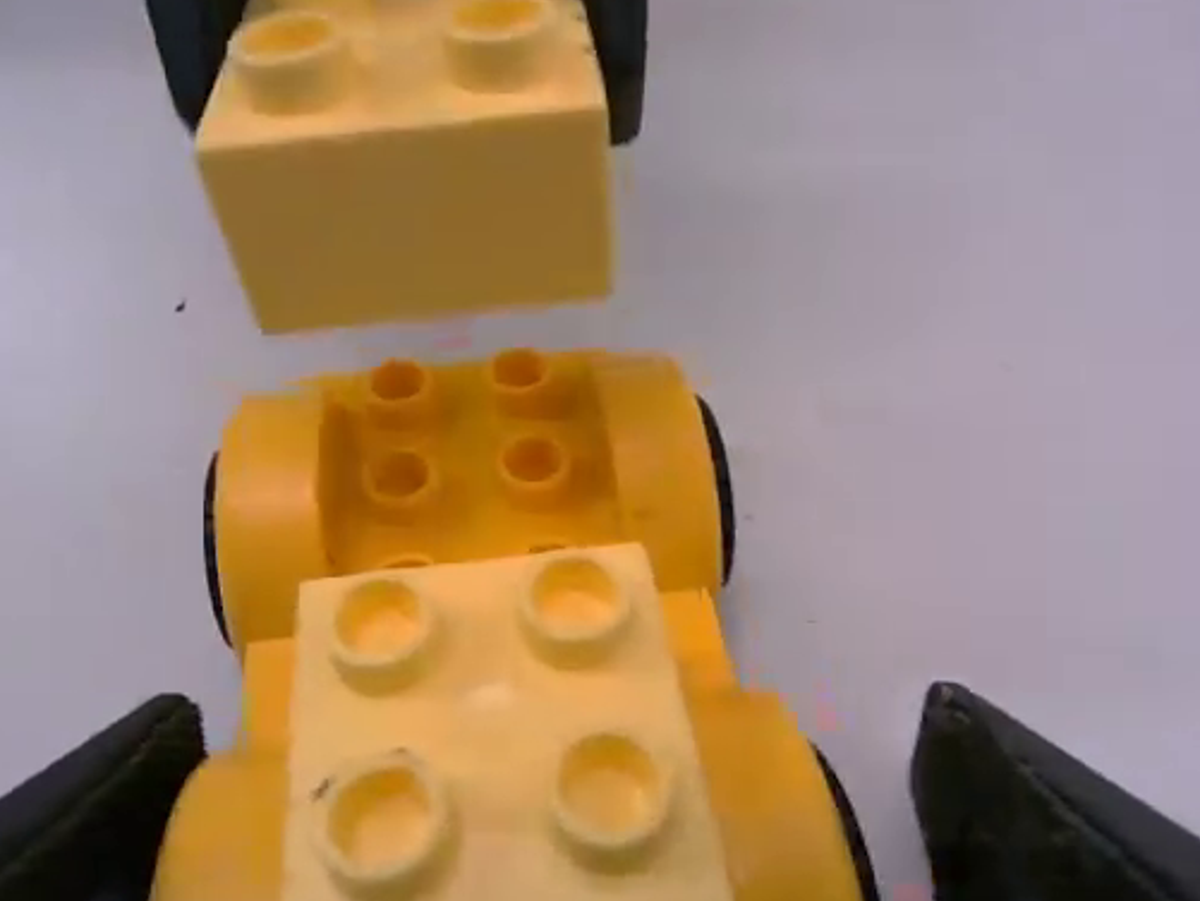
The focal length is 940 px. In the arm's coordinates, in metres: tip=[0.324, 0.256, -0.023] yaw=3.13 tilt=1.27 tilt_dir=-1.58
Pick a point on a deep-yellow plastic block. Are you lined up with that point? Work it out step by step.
Deep-yellow plastic block: pixel (401, 132)
Where the gripper would land if it went straight down: (558, 741)
Error right in the image: about -0.011 m
Error up in the image: about 0.019 m
Image right, in the arm's axes = (cos(yaw), sin(yaw)) = (cos(3.13), sin(3.13)) = (-1.000, 0.012)
Image up, in the arm's axes = (-sin(yaw), cos(yaw)) = (-0.012, -1.000)
Move = error right * image right + error up * image up = -0.011 * (-1.000, 0.012) + 0.019 * (-0.012, -1.000) = (0.011, -0.019) m
Target = tip + move = (0.324, 0.256) + (0.011, -0.019) = (0.335, 0.237) m
Distance to move = sqrt(0.011^2 + (-0.019)^2) = 0.022 m
Lined up (within 0.02 m)? 0.022 >= 0.02, so no
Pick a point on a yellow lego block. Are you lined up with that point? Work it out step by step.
Yellow lego block: pixel (525, 451)
Where the gripper would land if it went straight down: (558, 741)
Error right in the image: about -0.003 m
Error up in the image: about 0.030 m
Image right, in the arm's axes = (cos(yaw), sin(yaw)) = (cos(3.13), sin(3.13)) = (-1.000, 0.012)
Image up, in the arm's axes = (-sin(yaw), cos(yaw)) = (-0.012, -1.000)
Move = error right * image right + error up * image up = -0.003 * (-1.000, 0.012) + 0.030 * (-0.012, -1.000) = (0.003, -0.030) m
Target = tip + move = (0.324, 0.256) + (0.003, -0.030) = (0.327, 0.226) m
Distance to move = sqrt(0.003^2 + (-0.030)^2) = 0.030 m
Lined up (within 0.02 m)? 0.030 >= 0.02, so no
